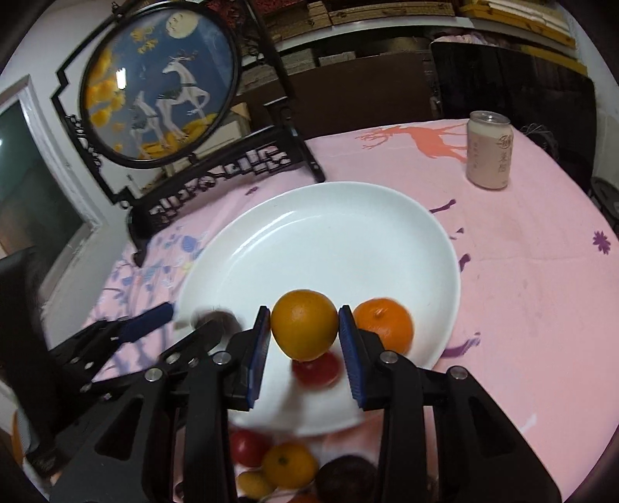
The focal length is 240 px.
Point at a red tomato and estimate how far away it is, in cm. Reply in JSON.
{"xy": [248, 446], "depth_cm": 11.5}
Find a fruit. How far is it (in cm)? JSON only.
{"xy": [304, 318], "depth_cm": 11.0}
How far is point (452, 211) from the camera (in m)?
0.23
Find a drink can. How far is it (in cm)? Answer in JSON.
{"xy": [488, 130], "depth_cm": 18.2}
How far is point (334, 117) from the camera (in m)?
0.93
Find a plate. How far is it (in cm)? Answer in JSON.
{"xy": [351, 242], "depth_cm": 23.9}
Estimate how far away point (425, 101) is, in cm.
75.4
